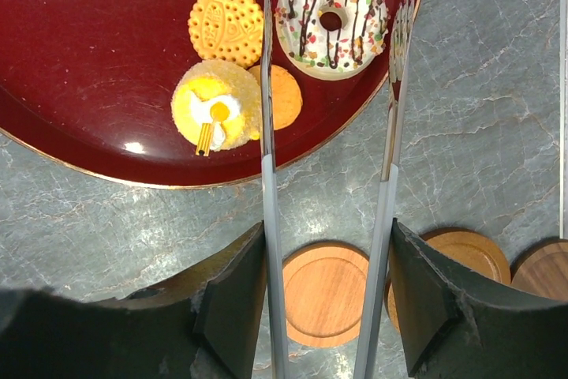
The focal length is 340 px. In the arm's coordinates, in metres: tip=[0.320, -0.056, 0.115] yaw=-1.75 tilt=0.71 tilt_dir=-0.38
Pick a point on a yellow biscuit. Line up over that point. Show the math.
Yellow biscuit: at (226, 21)
Where the gripper would land: (306, 186)
Gap right in the picture: about -0.049 m
Gap up in the picture: about 0.106 m
Picture right, in the arm's axes = (cos(yaw), sin(yaw)) = (cos(-1.75), sin(-1.75)) = (-0.178, -0.984)
Picture up, in the arm's axes = (-sin(yaw), cos(yaw)) = (0.984, -0.178)
Move = gap right * picture right + gap up * picture up = -0.049 * (-0.178, -0.984) + 0.106 * (0.984, -0.178) = (0.113, 0.029) m
Goal = tip + move = (0.320, -0.056) + (0.113, 0.029) = (0.433, -0.027) m
Distance to move = sqrt(0.113^2 + 0.029^2) = 0.117 m
Lined up before moving (within 0.02 m)? 0.117 >= 0.02, so no
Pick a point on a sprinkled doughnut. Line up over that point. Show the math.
Sprinkled doughnut: at (330, 51)
Where the gripper would land: (306, 186)
Gap right in the picture: about 0.013 m
Gap up in the picture: about 0.088 m
Picture right, in the arm's axes = (cos(yaw), sin(yaw)) = (cos(-1.75), sin(-1.75)) = (-0.178, -0.984)
Picture up, in the arm's axes = (-sin(yaw), cos(yaw)) = (0.984, -0.178)
Move = gap right * picture right + gap up * picture up = 0.013 * (-0.178, -0.984) + 0.088 * (0.984, -0.178) = (0.084, -0.028) m
Goal = tip + move = (0.320, -0.056) + (0.084, -0.028) = (0.404, -0.084) m
Distance to move = sqrt(0.084^2 + (-0.028)^2) = 0.089 m
Lined up before moving (within 0.02 m)? 0.089 >= 0.02, so no
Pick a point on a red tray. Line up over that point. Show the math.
Red tray: at (99, 55)
Where the gripper would land: (306, 186)
Gap right in the picture: about -0.129 m
Gap up in the picture: about 0.087 m
Picture right, in the arm's axes = (cos(yaw), sin(yaw)) = (cos(-1.75), sin(-1.75)) = (-0.178, -0.984)
Picture up, in the arm's axes = (-sin(yaw), cos(yaw)) = (0.984, -0.178)
Move = gap right * picture right + gap up * picture up = -0.129 * (-0.178, -0.984) + 0.087 * (0.984, -0.178) = (0.109, 0.111) m
Goal = tip + move = (0.320, -0.056) + (0.109, 0.111) = (0.429, 0.055) m
Distance to move = sqrt(0.109^2 + 0.111^2) = 0.156 m
Lined up before moving (within 0.02 m)? 0.156 >= 0.02, so no
